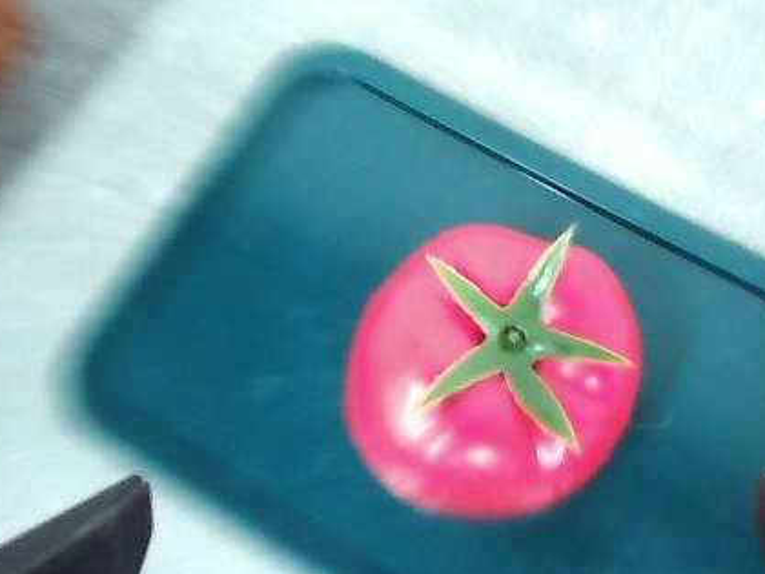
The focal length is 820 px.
The forward distance from the fingertips along the gripper's pointing direction to the dark tray at pixel <259, 325> is 0.151 metres.
With respect to the gripper tips, the lateral displacement of the dark tray at pixel <259, 325> is 0.066 metres left.
